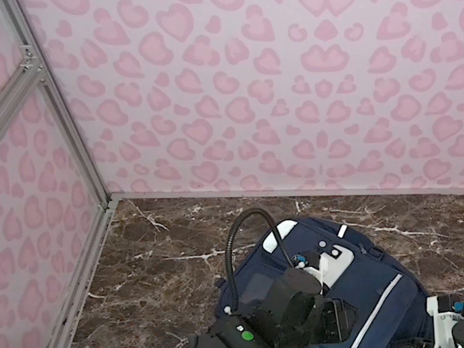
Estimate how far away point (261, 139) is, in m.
1.142
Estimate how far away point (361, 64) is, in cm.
98.8
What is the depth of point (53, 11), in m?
0.894
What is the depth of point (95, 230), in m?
1.220
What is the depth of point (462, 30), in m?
0.941
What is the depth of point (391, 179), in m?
1.251
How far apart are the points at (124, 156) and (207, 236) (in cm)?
30.2
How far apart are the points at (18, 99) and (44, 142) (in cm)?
17.7
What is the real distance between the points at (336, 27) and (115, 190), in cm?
73.3
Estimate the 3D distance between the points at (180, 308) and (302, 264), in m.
0.420
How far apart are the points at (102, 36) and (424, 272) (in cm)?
86.1
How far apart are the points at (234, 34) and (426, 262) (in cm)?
66.3
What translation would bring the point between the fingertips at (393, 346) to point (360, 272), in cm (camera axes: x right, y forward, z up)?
-4.0, 15.0, 12.2
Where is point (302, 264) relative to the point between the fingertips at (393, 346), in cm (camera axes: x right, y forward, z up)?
-16.7, -12.8, 15.8
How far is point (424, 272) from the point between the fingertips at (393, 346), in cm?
28.7
